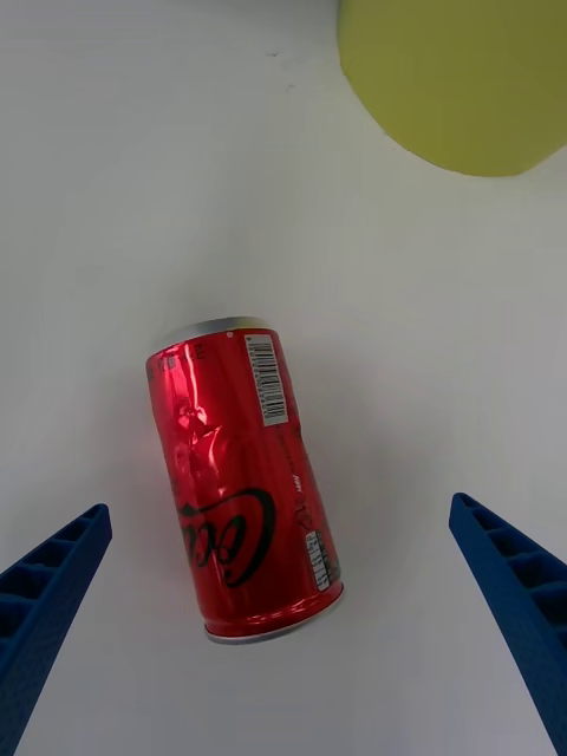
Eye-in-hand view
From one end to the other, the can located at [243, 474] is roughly 0.102 m.
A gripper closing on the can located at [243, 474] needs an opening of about 0.048 m.
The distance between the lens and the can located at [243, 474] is 0.148 m.
